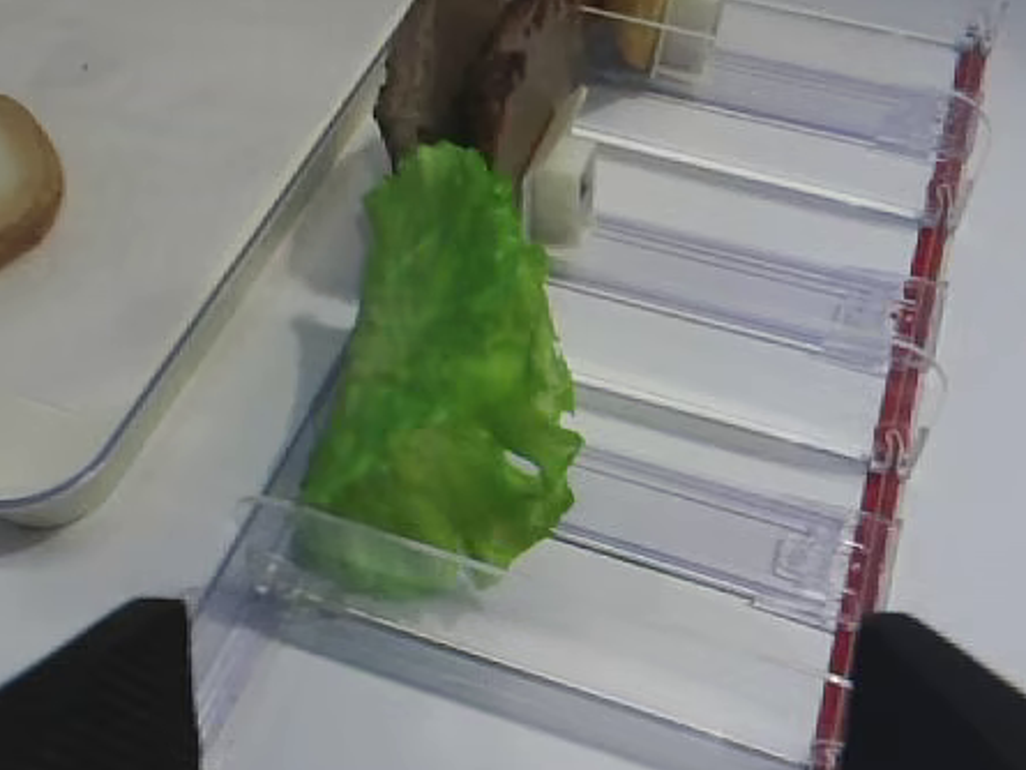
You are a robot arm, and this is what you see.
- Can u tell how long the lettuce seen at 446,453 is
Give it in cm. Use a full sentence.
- Measured end to end, the lettuce seen at 446,453 is approximately 10.2 cm.
